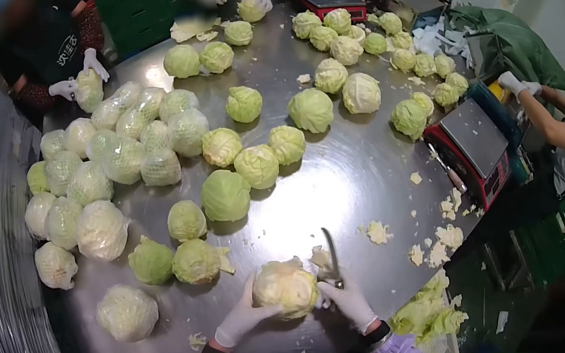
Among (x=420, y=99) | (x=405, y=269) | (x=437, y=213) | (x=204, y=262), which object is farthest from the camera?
(x=420, y=99)

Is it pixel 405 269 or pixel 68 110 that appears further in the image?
pixel 68 110

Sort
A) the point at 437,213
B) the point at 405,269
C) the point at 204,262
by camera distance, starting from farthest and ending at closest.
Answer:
the point at 437,213
the point at 405,269
the point at 204,262

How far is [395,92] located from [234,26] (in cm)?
64.1

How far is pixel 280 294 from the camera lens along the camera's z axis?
42.5 cm

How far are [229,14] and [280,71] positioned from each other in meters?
0.464

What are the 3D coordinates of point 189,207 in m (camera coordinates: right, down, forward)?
(-0.203, 0.066, 0.533)

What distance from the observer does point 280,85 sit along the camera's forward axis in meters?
0.810

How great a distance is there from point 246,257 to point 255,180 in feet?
0.583

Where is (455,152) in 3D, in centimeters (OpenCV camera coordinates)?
(52.4, -8.2, 64.7)

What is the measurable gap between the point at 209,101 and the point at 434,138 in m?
0.723

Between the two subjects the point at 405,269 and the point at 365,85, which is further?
the point at 365,85

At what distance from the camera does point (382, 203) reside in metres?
0.633

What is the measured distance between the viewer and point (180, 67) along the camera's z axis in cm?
74.3

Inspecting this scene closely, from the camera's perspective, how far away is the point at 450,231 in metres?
0.593

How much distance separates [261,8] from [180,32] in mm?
358

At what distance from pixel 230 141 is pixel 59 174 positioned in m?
0.504

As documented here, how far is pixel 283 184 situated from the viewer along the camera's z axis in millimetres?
654

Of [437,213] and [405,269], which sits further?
[437,213]

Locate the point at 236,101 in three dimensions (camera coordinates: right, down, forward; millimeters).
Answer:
(-119, -202, 660)

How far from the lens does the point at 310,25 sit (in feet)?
2.876

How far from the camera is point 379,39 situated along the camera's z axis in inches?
34.52

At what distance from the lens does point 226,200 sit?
515 mm
